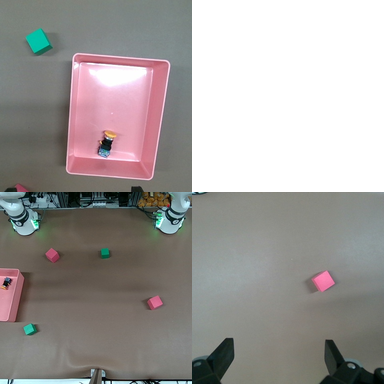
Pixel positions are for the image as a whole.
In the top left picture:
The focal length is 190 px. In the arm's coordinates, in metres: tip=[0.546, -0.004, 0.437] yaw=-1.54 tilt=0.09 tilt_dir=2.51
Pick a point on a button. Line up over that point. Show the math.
Button: at (106, 144)
Where the gripper would land: (89, 112)
Error right in the picture ≈ 0.051 m
Error up in the picture ≈ -0.095 m
Picture right, in the arm's axes = (cos(yaw), sin(yaw)) = (cos(-1.54), sin(-1.54)) = (0.031, -1.000)
Picture up, in the arm's axes = (-sin(yaw), cos(yaw)) = (1.000, 0.031)
Move = error right · picture right + error up · picture up = 0.051 · (0.031, -1.000) + (-0.095) · (1.000, 0.031) = (-0.093, -0.054) m
Target = tip + move = (0.546, -0.004) + (-0.093, -0.054) = (0.453, -0.058) m
Distance to move = √((-0.093)² + (-0.054)²) = 0.108 m
Lined up before moving (within 0.02 m)? 0.108 ≥ 0.02, so no
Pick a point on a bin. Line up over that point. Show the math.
Bin: at (160, 114)
Where the gripper would land: (89, 112)
Error right in the picture ≈ 0.183 m
Error up in the picture ≈ 0.009 m
Picture right, in the arm's axes = (cos(yaw), sin(yaw)) = (cos(-1.54), sin(-1.54)) = (0.031, -1.000)
Picture up, in the arm's axes = (-sin(yaw), cos(yaw)) = (1.000, 0.031)
Move = error right · picture right + error up · picture up = 0.183 · (0.031, -1.000) + 0.009 · (1.000, 0.031) = (0.015, -0.183) m
Target = tip + move = (0.546, -0.004) + (0.015, -0.183) = (0.561, -0.187) m
Distance to move = √(0.015² + (-0.183)²) = 0.184 m
Lined up before moving (within 0.02 m)? 0.184 ≥ 0.02, so no
